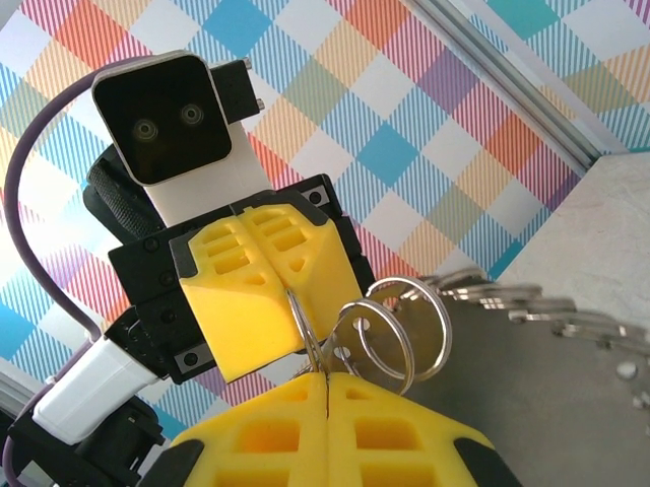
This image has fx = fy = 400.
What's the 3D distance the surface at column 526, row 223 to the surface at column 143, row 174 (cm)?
79.1

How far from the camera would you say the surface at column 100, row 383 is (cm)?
32.9

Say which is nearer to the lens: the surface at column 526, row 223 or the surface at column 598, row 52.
surface at column 598, row 52

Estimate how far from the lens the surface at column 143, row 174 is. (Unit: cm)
16.1

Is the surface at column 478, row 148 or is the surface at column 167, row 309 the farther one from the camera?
surface at column 478, row 148

